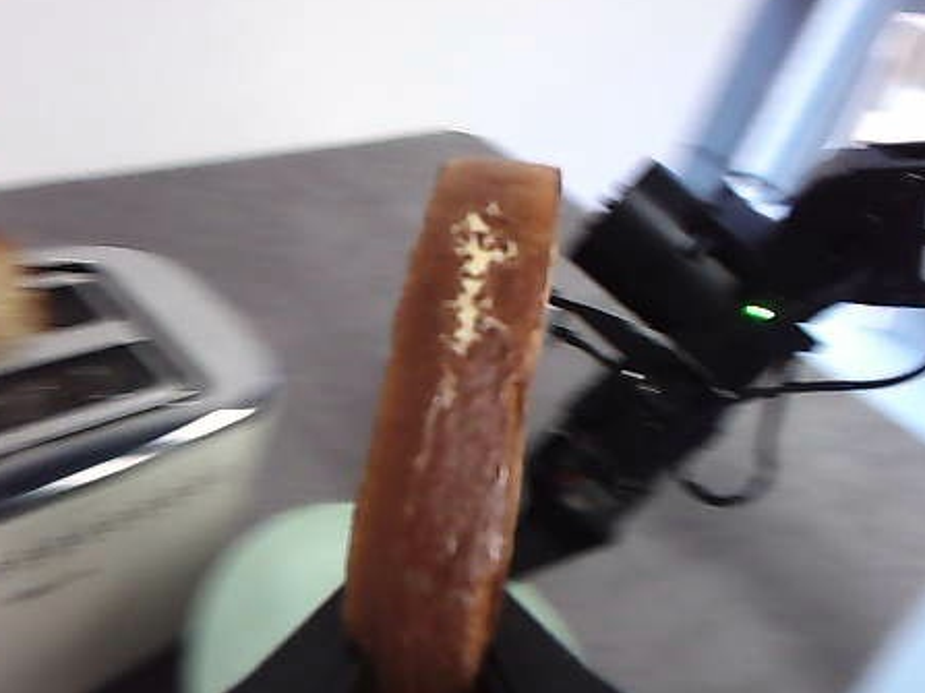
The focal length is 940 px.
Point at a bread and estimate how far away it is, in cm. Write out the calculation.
Position in the image: (437, 497)
Endpoints: (357, 510), (511, 530)
Size in pixels = √((511 − 357)² + (530 − 510)²) = 155 px
True size ≈ 1.6 cm
Depth = focal length × true size ÷ size in pixels = 940 × 1.6 ÷ 155 = 9.7 cm
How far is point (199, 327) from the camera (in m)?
0.445
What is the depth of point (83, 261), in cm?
45.8
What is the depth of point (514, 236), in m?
0.104
